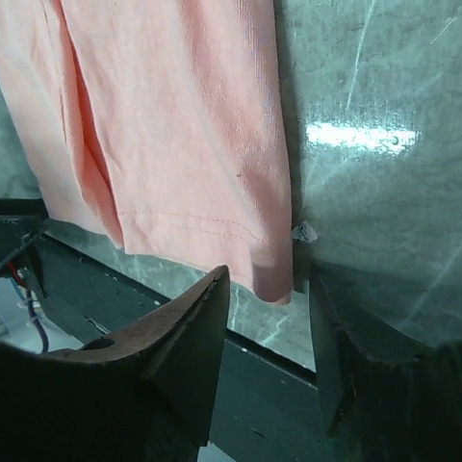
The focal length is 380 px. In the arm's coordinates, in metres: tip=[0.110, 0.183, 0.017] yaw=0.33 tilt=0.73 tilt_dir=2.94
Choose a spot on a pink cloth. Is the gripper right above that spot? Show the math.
Pink cloth: at (144, 105)
Where the gripper would land: (268, 275)
Error right in the picture: about -0.078 m
Error up in the picture: about 0.055 m
Picture right, in the arm's axes = (cos(yaw), sin(yaw)) = (cos(0.33), sin(0.33)) = (0.946, 0.324)
Picture up, in the arm's axes = (-sin(yaw), cos(yaw)) = (-0.324, 0.946)
Move = error right * picture right + error up * picture up = -0.078 * (0.946, 0.324) + 0.055 * (-0.324, 0.946) = (-0.092, 0.027) m
New position = tip + move = (0.110, 0.183) + (-0.092, 0.027) = (0.018, 0.210) m
Length of the move = sqrt((-0.092)^2 + 0.027^2) = 0.096 m
Lined up (within 0.02 m)? 0.096 >= 0.02, so no
